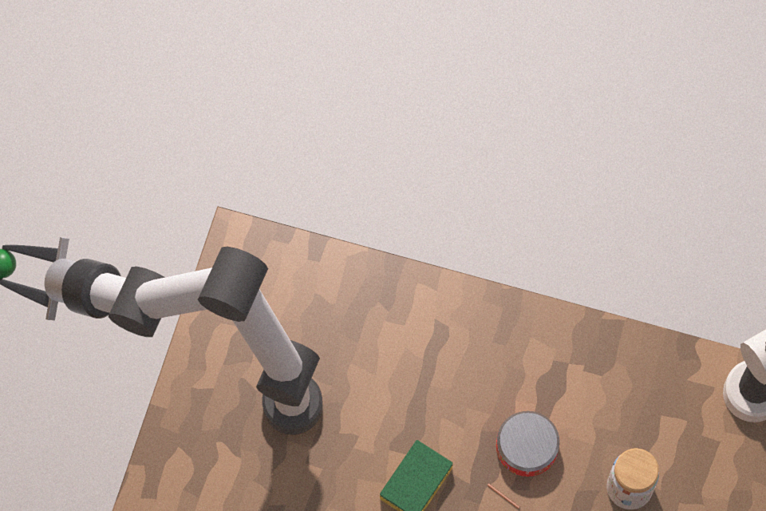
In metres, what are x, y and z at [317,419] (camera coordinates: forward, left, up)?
(2.916, 0.089, -0.225)

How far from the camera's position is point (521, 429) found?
2886 mm

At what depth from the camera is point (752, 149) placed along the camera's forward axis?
13.102ft

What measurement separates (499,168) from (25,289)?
4.513ft

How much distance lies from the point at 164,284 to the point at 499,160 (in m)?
1.476

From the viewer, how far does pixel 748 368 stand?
283.2 centimetres

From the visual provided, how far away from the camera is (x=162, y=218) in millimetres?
3948

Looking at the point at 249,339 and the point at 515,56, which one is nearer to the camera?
the point at 249,339

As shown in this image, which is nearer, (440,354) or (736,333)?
(440,354)

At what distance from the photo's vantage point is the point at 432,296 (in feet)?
9.816

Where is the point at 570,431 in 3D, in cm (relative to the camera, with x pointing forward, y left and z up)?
(292.1, -25.8, -24.1)

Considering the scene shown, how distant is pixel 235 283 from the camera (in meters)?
2.507

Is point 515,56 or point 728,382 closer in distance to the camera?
point 728,382

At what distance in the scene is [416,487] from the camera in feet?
9.405

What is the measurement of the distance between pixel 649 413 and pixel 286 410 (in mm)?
501

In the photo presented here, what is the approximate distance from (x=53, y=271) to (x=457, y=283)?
586mm

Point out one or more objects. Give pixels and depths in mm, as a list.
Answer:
- can (527, 443): 2879 mm
- jar (633, 479): 2797 mm

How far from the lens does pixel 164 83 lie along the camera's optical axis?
4047 mm
